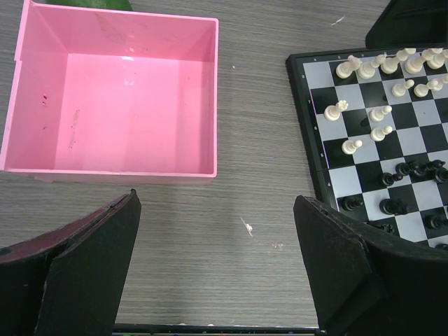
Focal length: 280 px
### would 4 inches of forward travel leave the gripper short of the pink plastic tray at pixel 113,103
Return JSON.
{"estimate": true}

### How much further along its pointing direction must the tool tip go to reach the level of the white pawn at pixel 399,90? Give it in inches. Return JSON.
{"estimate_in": 7.7}

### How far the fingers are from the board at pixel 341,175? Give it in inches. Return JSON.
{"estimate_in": 7.9}

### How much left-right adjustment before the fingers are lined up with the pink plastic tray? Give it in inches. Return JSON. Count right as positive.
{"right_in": -4.6}

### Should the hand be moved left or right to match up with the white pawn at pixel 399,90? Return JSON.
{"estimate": "right"}

